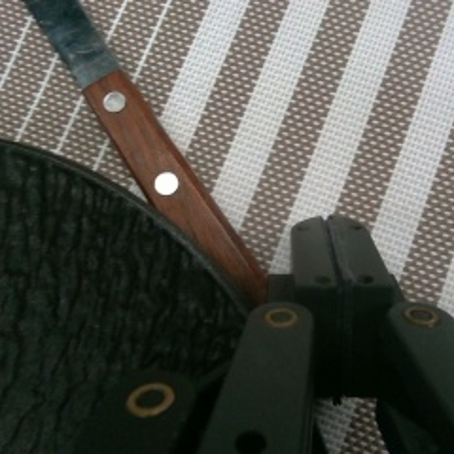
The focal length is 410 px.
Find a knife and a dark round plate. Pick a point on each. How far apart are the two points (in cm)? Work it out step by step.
Knife: pixel (174, 192), depth ~ 10.7 cm
Dark round plate: pixel (55, 292), depth ~ 9.9 cm
Difference across the image ~ 3.6 cm
Depth difference = 10.7 - 9.9 = 0.8 cm
Distance = sqrt(difference across the image**2 + depth difference**2) = sqrt(3.6**2 + 0.8**2) = 3.7 cm
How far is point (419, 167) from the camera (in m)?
0.11
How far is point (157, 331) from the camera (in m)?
0.09
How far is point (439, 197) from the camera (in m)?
0.11
